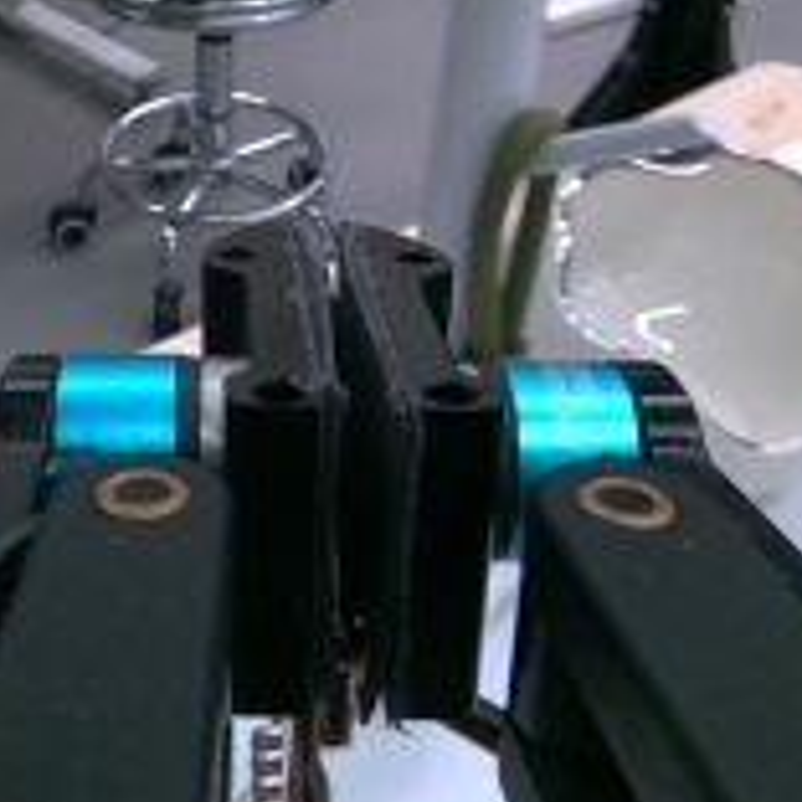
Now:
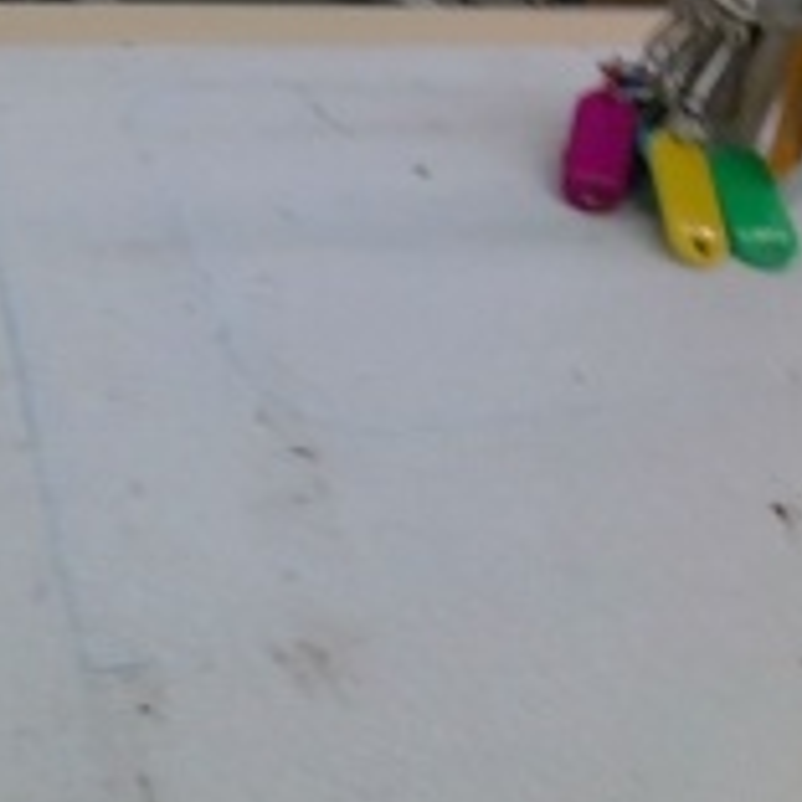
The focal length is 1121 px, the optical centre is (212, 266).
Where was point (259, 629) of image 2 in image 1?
out of view
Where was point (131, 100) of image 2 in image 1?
out of view
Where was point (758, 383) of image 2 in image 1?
out of view
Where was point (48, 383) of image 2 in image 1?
out of view
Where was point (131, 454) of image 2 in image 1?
out of view
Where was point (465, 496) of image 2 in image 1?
out of view
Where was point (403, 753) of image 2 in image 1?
out of view
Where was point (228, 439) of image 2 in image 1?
out of view
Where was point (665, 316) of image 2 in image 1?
out of view
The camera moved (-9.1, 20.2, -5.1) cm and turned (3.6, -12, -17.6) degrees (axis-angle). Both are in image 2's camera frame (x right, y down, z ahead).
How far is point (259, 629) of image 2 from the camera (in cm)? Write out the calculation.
In image 1: out of view, so can't triangulate
Depth by eye ≈ 21.9 cm
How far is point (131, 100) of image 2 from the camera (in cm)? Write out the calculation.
In image 1: out of view, so can't triangulate
Depth by eye ≈ 38.6 cm
